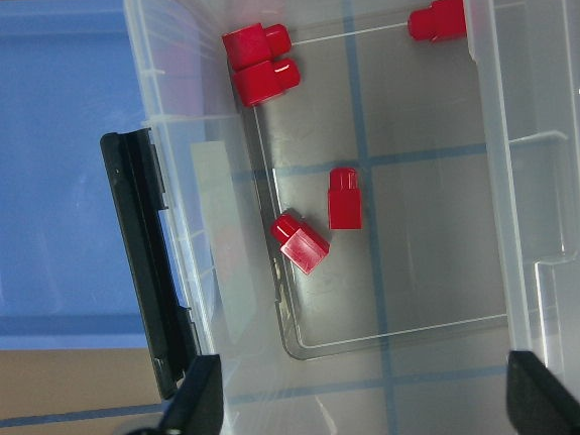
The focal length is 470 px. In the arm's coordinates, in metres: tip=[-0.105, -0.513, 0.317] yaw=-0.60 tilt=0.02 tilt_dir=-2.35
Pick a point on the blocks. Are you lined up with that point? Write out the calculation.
Blocks: at (343, 198)
Going straight down, the gripper lands at: (340, 217)
Error right in the picture ≈ 0.003 m
Error up in the picture ≈ 0.018 m
Picture right, in the arm's axes = (cos(yaw), sin(yaw)) = (cos(-0.60), sin(-0.60)) = (0.825, -0.565)
Picture up, in the arm's axes = (-sin(yaw), cos(yaw)) = (0.565, 0.825)
Move = error right * picture right + error up * picture up = 0.003 * (0.825, -0.565) + 0.018 * (0.565, 0.825) = (0.013, 0.013) m
Target = tip + move = (-0.105, -0.513) + (0.013, 0.013) = (-0.092, -0.500) m
Distance to move = sqrt(0.013^2 + 0.013^2) = 0.018 m
Lined up (within 0.02 m)? 0.018 < 0.02, so yes
